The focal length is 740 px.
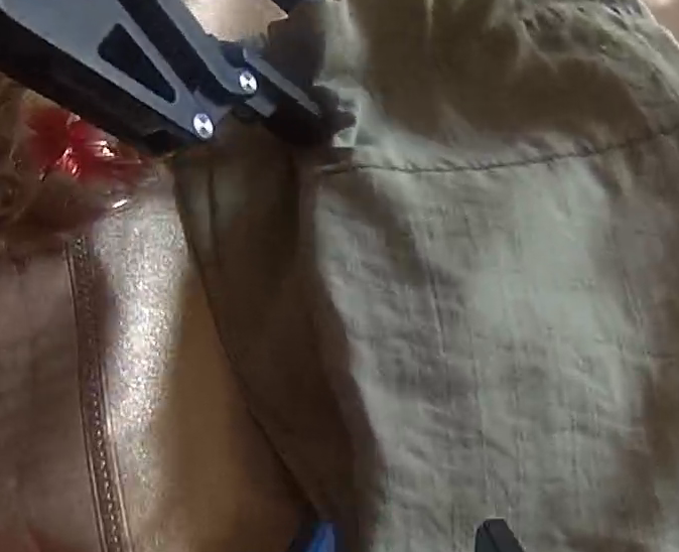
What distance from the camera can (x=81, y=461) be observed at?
19.6 centimetres

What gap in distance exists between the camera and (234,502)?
0.20m

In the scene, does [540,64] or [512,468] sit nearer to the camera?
[512,468]

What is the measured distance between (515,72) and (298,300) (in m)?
0.10

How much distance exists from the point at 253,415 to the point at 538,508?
8.8 cm

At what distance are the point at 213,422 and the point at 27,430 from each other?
56 mm

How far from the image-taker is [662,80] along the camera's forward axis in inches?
8.85

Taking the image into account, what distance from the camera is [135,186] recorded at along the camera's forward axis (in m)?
0.25

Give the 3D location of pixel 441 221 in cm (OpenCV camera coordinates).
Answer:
(2.7, -1.5, 19.8)

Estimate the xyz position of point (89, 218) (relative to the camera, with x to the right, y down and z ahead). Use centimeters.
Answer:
(-8.3, -2.0, 23.9)

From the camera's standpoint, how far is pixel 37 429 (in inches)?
7.92

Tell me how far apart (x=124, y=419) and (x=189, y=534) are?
3.8 centimetres

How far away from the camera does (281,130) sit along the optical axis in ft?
0.74

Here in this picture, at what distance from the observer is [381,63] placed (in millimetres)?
241

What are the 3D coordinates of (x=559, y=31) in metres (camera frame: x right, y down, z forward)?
(0.073, -0.085, 0.238)

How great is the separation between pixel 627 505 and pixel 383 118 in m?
0.14

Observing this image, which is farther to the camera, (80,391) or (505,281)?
(80,391)

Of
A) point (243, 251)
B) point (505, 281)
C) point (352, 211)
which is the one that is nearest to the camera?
point (505, 281)

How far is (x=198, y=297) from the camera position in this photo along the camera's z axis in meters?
0.23

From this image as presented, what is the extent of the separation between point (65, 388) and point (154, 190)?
0.07 meters

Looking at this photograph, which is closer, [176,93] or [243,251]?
[176,93]

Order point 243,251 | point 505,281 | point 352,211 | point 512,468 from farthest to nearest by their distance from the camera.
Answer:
point 243,251 → point 352,211 → point 505,281 → point 512,468

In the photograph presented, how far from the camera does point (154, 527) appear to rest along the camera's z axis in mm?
188
